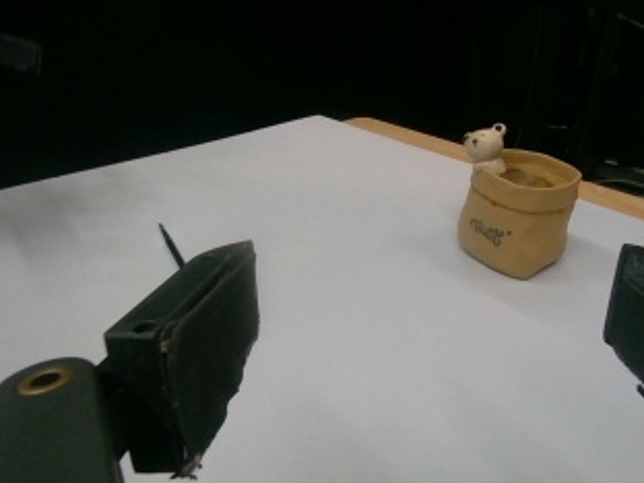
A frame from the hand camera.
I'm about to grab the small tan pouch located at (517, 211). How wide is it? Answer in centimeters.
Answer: 7.6cm
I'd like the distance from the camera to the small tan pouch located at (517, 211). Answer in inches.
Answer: 12.5in
